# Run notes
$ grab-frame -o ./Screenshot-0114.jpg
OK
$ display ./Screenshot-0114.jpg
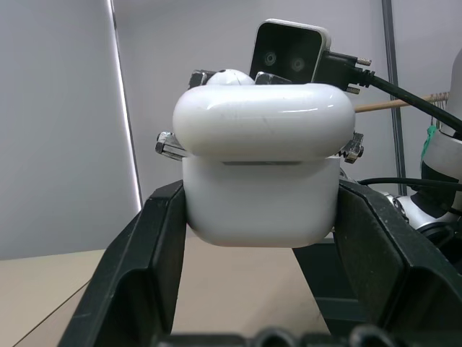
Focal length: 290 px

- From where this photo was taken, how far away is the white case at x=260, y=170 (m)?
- 0.084 m
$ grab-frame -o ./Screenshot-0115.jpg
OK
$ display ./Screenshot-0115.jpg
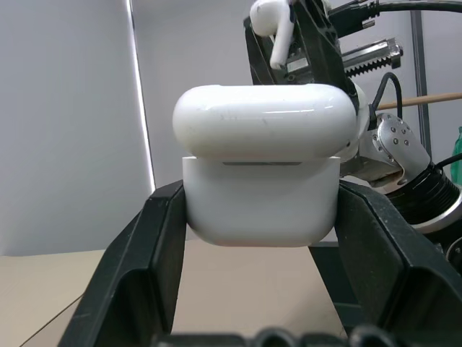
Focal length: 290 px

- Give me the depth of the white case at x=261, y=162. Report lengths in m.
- 0.085 m
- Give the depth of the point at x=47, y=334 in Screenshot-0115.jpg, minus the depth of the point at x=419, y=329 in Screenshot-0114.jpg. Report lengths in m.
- 0.277 m
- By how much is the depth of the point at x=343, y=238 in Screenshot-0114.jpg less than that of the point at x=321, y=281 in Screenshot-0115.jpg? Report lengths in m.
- 0.297 m
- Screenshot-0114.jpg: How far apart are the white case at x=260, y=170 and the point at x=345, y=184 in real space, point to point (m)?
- 0.027 m
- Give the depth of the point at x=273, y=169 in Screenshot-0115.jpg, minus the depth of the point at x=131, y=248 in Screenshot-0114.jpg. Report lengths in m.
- 0.023 m
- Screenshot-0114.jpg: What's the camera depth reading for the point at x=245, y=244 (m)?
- 0.090 m
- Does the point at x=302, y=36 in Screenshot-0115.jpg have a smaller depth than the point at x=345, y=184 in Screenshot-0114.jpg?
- no
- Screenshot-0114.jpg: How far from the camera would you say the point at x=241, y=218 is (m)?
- 0.088 m
